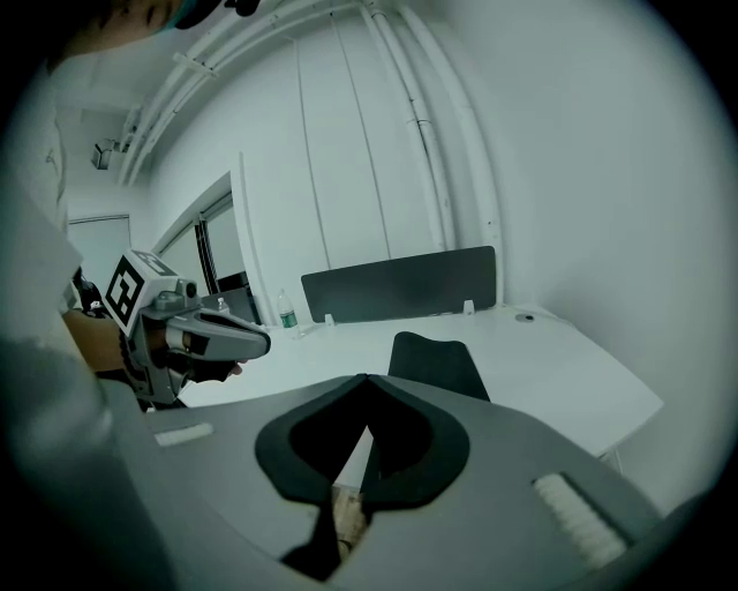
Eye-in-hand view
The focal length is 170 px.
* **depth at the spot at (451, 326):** 57.4 cm.
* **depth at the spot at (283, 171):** 75.8 cm.
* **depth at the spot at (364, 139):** 64.3 cm.
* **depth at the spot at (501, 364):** 33.9 cm.
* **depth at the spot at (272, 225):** 84.7 cm.
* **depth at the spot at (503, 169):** 52.1 cm.
